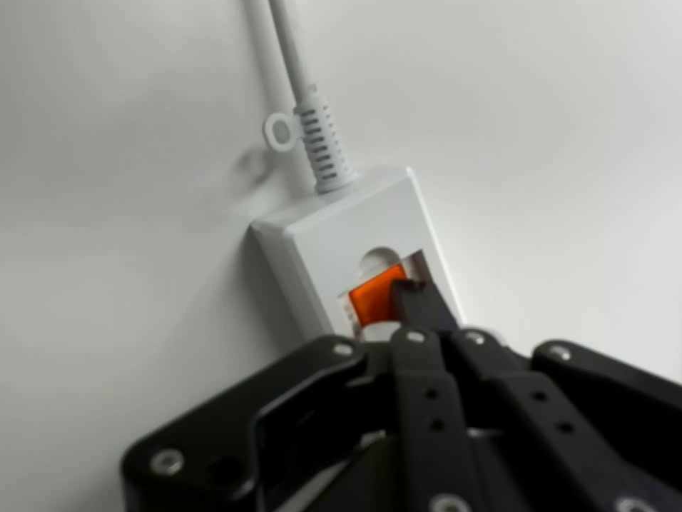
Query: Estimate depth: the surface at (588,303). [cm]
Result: approx. 26.9cm
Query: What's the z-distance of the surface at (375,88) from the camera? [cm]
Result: approx. 20.2cm
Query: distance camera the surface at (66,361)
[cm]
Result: approx. 16.9cm
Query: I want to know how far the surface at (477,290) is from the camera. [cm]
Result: approx. 23.8cm
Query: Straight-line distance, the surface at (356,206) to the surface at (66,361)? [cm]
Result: approx. 10.8cm
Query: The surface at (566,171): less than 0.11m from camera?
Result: nope
